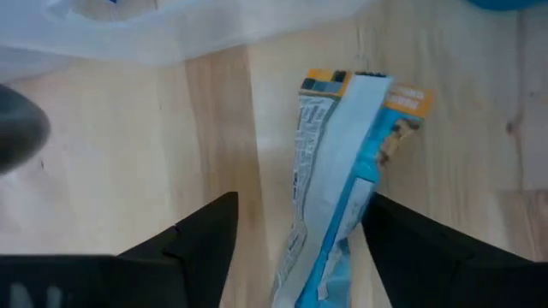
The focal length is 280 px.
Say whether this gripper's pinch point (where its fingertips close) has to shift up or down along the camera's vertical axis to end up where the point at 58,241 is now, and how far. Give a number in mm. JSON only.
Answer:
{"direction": "down", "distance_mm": 28}

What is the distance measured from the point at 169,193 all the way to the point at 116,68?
0.217 ft

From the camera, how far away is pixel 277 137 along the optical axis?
124mm

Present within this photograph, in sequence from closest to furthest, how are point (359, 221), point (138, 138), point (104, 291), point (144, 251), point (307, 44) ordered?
point (104, 291)
point (144, 251)
point (359, 221)
point (307, 44)
point (138, 138)

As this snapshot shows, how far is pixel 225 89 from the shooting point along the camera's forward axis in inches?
4.96

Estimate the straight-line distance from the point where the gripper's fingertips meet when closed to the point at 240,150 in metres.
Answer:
0.039

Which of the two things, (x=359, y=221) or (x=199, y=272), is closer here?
(x=199, y=272)

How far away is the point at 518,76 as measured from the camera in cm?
10.1

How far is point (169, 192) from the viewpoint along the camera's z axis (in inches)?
5.41

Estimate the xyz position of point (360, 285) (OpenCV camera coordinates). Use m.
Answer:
(0.038, 0.058, 0.123)

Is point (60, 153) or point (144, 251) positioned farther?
point (60, 153)

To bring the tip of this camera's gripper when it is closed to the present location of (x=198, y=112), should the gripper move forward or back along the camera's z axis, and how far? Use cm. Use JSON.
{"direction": "forward", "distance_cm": 2.0}

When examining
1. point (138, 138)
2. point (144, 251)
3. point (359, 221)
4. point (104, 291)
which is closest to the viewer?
point (104, 291)

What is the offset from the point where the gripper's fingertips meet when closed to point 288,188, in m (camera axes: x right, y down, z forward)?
(-0.005, -0.005, 0.014)

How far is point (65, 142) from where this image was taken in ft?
0.469

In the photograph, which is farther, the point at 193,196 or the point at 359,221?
the point at 193,196

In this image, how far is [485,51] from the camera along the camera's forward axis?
0.102m

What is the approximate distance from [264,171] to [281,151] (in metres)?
0.012

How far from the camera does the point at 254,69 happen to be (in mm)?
123

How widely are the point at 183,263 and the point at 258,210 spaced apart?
6.9 cm

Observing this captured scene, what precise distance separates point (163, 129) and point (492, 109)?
0.140 metres

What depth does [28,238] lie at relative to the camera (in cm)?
15.5

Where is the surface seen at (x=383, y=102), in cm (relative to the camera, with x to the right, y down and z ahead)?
(3.5, -1.8, 9.0)

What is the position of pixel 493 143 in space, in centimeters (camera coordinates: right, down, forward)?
(8.3, -0.5, 10.5)

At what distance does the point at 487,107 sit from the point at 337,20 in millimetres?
67

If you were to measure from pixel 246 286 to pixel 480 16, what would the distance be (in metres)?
0.149

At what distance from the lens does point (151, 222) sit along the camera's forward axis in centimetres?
14.1
